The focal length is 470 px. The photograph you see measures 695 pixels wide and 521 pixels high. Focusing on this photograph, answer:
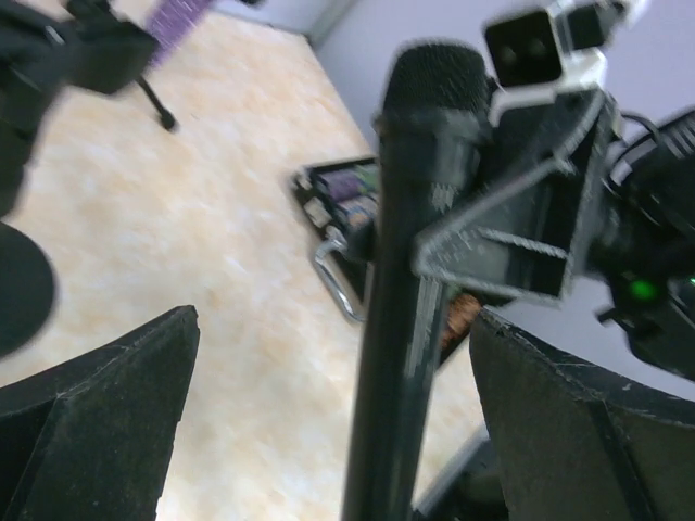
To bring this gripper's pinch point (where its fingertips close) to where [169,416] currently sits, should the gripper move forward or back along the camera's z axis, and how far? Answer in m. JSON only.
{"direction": "back", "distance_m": 0.025}

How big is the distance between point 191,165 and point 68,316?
223mm

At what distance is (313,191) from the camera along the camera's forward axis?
57.6 cm

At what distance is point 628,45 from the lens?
2.045ft

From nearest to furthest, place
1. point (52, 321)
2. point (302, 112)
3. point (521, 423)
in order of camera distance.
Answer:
point (521, 423) < point (52, 321) < point (302, 112)

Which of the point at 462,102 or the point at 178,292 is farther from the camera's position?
the point at 178,292

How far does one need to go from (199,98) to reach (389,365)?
0.49 metres

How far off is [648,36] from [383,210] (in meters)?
0.61

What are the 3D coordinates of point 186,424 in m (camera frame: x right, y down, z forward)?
(-0.130, 0.132, 0.369)

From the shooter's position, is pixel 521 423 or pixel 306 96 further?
pixel 306 96

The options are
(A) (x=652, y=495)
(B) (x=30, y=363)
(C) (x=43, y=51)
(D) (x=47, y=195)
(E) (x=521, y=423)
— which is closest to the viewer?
(A) (x=652, y=495)

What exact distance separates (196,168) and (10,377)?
282 millimetres

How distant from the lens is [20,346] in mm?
311

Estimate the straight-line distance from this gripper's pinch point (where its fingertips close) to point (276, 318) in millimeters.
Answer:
344

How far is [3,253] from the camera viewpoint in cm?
32.4

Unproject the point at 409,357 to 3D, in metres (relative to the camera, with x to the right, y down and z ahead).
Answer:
(0.026, 0.042, 0.203)

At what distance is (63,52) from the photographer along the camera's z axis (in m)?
0.18

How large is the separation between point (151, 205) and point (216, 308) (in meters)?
0.12

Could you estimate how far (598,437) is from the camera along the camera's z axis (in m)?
0.08

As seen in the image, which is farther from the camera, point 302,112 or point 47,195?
point 302,112

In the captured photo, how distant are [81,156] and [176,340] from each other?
373mm

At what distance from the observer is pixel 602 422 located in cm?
7.7

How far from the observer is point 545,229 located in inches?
8.76

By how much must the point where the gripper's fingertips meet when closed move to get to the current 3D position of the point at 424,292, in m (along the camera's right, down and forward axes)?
(0.038, -0.006, 0.050)

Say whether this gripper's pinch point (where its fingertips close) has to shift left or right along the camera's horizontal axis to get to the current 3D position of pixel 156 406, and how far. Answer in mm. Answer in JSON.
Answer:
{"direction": "left", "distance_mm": 41}

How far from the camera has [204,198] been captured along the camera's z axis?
19.69 inches

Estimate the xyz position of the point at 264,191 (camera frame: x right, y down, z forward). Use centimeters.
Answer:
(-10.2, -8.4, 56.8)
